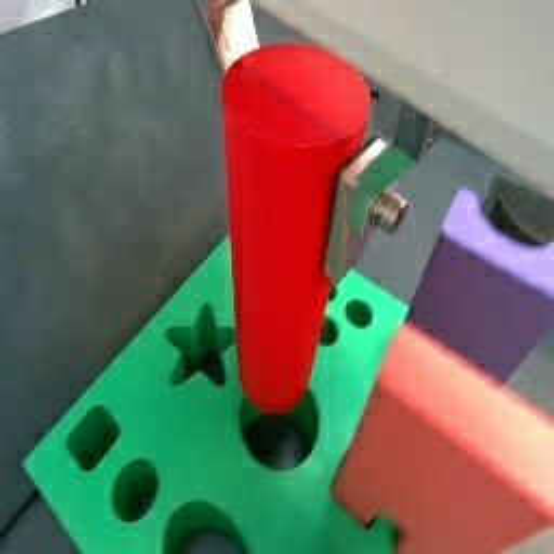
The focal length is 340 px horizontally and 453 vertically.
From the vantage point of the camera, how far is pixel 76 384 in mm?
255

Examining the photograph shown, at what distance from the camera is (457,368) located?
0.126 metres

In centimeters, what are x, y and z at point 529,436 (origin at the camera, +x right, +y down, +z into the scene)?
(8.7, 4.0, 11.3)

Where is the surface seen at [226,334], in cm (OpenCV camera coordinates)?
(-3.4, 3.1, 25.9)

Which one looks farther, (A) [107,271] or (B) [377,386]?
(A) [107,271]

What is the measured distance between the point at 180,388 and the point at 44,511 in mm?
114

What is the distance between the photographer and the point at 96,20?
0.284 meters

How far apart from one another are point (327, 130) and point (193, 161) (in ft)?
0.802

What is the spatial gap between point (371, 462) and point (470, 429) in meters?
0.051

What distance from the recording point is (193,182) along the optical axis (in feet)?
1.092

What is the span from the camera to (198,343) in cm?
27.1

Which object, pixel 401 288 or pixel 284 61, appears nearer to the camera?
pixel 284 61

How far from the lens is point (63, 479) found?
19.6 centimetres

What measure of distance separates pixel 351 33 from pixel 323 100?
48 mm

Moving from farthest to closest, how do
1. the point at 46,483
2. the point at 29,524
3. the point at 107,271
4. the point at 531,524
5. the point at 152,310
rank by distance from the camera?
the point at 152,310
the point at 107,271
the point at 29,524
the point at 46,483
the point at 531,524

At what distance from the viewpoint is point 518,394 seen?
28.9 centimetres

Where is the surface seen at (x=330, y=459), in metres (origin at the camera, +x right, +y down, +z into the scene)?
(0.037, 0.083, 0.207)

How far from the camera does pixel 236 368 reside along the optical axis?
237 millimetres

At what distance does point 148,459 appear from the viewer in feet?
0.669

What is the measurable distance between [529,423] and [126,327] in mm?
267

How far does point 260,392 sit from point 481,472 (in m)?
0.117

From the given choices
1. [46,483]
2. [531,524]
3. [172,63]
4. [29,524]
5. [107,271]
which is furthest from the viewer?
[172,63]

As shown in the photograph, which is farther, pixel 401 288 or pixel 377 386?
pixel 401 288
